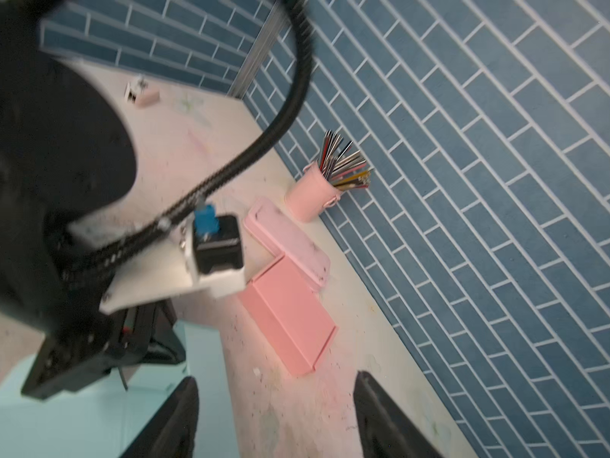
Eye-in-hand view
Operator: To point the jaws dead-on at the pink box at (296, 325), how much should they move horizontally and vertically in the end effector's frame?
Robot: The sideways and vertical offset from the gripper's axis to the pink box at (296, 325) is 1.5 in right and 7.7 in down.
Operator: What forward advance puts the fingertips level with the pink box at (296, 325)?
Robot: Moving straight along its axis, the tool tip reaches the level of the pink box at (296, 325) after 9.1 in.
